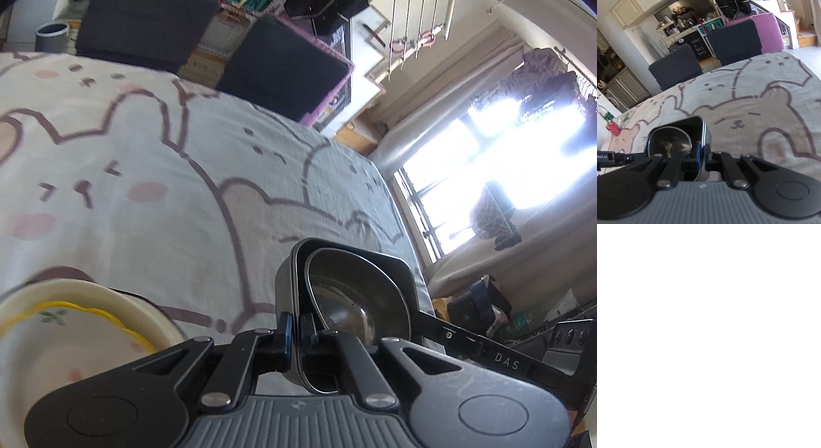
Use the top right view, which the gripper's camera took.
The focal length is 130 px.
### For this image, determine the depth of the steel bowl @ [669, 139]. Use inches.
8 in

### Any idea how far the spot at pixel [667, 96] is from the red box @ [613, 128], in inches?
15 in

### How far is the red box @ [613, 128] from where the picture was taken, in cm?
58 cm

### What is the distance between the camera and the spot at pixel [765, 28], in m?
1.34 m

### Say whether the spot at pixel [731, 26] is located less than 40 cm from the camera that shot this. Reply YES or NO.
NO

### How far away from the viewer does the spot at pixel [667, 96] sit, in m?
0.61 m

